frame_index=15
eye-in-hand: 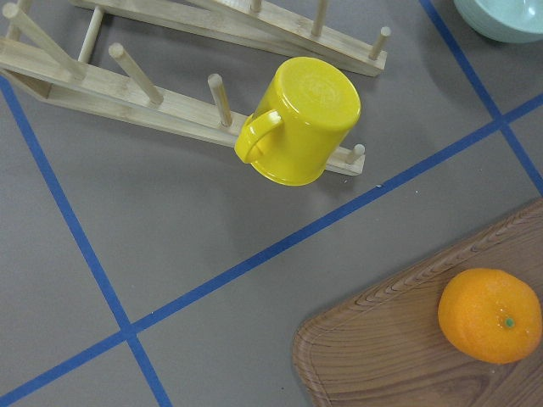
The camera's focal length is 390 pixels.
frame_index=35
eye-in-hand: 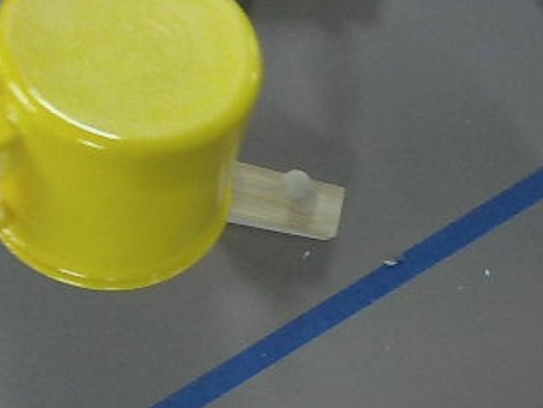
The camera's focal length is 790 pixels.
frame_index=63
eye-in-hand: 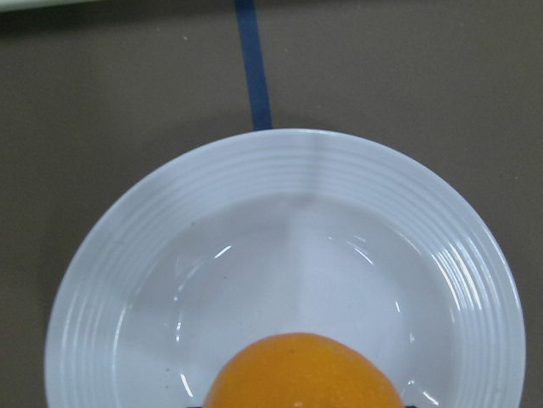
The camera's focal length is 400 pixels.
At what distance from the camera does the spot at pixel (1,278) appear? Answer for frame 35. roughly 12.0in
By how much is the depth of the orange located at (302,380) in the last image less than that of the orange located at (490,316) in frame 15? 6.3in
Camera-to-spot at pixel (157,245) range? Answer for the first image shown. roughly 14.2in
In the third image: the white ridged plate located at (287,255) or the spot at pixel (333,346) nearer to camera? the spot at pixel (333,346)
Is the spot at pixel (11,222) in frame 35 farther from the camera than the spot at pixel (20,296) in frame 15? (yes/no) no
